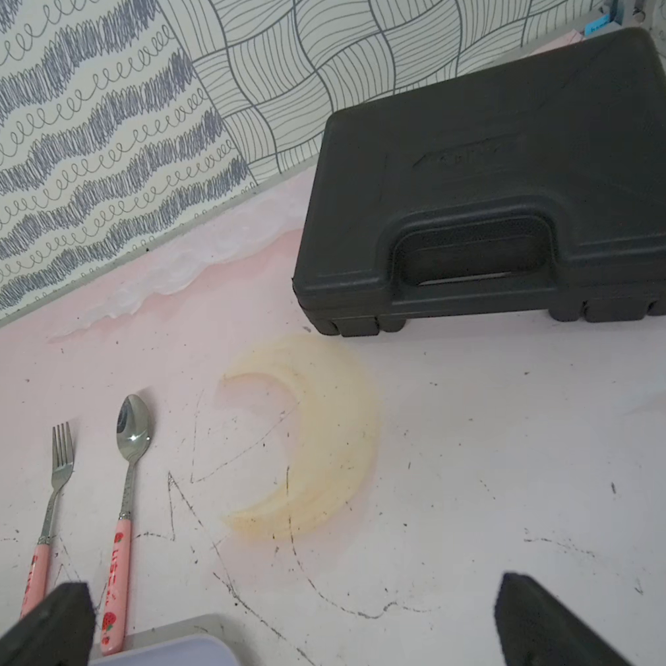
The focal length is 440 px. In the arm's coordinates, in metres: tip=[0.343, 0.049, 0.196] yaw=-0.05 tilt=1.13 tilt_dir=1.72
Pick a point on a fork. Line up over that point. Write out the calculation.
Fork: pixel (64, 447)
Going straight down, the gripper lands at: (425, 659)
Error right in the image: about -0.304 m
Error up in the image: about 0.158 m
Image right, in the arm's axes = (cos(yaw), sin(yaw)) = (cos(-0.05), sin(-0.05)) = (0.999, -0.050)
Image up, in the arm's axes = (-sin(yaw), cos(yaw)) = (0.050, 0.999)
Move = error right * image right + error up * image up = -0.304 * (0.999, -0.050) + 0.158 * (0.050, 0.999) = (-0.296, 0.173) m
New position = tip + move = (0.343, 0.049) + (-0.296, 0.173) = (0.047, 0.222) m
Distance to move = sqrt((-0.296)^2 + 0.173^2) = 0.343 m
Lined up before moving (within 0.02 m)? 0.343 >= 0.02, so no
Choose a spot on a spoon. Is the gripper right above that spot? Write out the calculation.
Spoon: pixel (134, 414)
Going straight down, the gripper lands at: (425, 659)
Error right in the image: about -0.215 m
Error up in the image: about 0.165 m
Image right, in the arm's axes = (cos(yaw), sin(yaw)) = (cos(-0.05), sin(-0.05)) = (0.999, -0.050)
Image up, in the arm's axes = (-sin(yaw), cos(yaw)) = (0.050, 0.999)
Move = error right * image right + error up * image up = -0.215 * (0.999, -0.050) + 0.165 * (0.050, 0.999) = (-0.207, 0.176) m
New position = tip + move = (0.343, 0.049) + (-0.207, 0.176) = (0.136, 0.225) m
Distance to move = sqrt((-0.207)^2 + 0.176^2) = 0.272 m
Lined up (within 0.02 m)? 0.272 >= 0.02, so no
